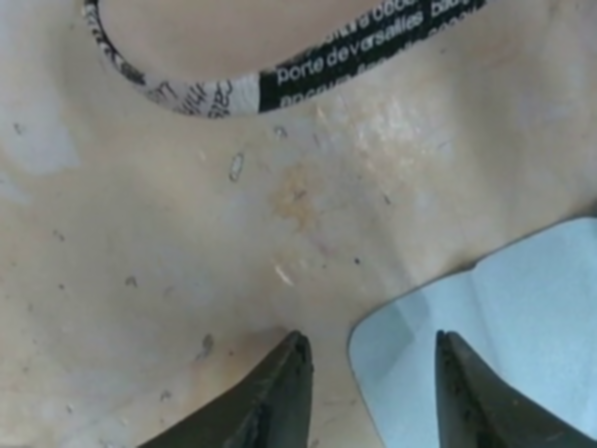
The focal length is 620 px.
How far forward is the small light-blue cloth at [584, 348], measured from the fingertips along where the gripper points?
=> About 1.6 centimetres.
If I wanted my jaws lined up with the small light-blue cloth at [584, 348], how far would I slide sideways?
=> 6.1 centimetres to the right.
